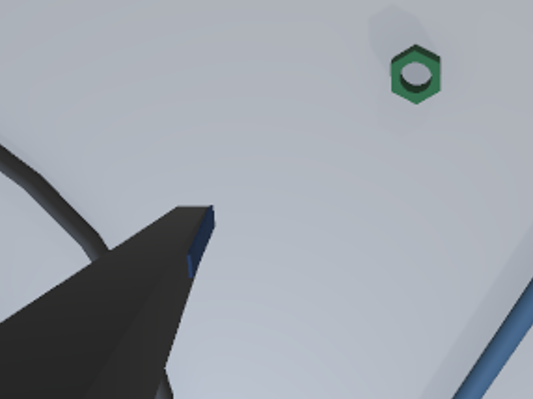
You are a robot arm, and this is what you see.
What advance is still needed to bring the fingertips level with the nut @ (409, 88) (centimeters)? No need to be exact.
6 cm
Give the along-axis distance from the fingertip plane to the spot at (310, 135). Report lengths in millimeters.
71 mm
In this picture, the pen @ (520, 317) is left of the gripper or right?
Right
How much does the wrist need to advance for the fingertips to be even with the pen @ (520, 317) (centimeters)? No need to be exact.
6 cm
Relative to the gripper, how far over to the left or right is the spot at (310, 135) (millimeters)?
Left: 21 mm
